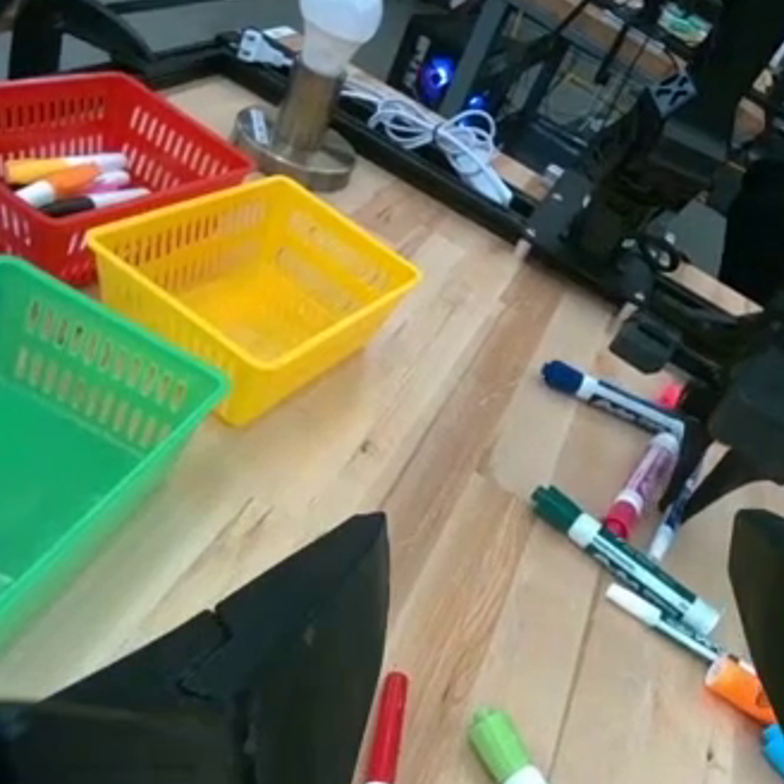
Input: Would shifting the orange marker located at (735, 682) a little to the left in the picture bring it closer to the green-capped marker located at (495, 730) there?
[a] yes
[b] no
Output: a
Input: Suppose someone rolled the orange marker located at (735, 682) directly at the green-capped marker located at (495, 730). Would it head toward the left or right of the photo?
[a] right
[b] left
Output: b
